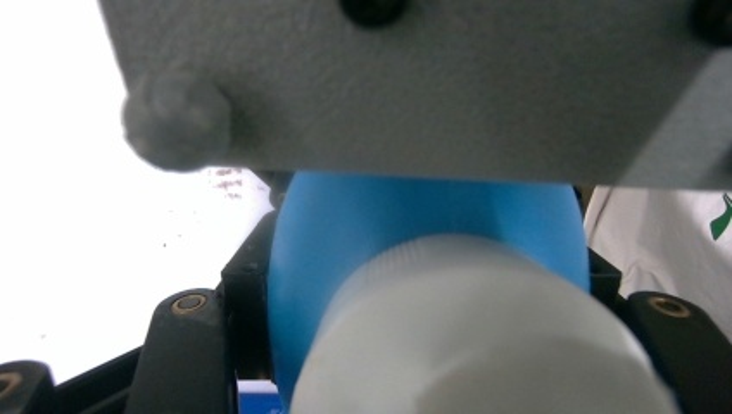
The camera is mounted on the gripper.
(1) How far from the camera would you say the point at x=218, y=297 is, in centimetres?
Solution: ~8.7 cm
(2) How far from the camera would you say the point at x=249, y=325 is, in centimetres?
Solution: ~9.0 cm
(3) How far from the camera would you say the point at x=175, y=194 is, in centimetres?
Solution: ~33.0 cm
(4) How far from the camera would you say the point at x=214, y=344 is, in centimetres?
Solution: ~7.1 cm
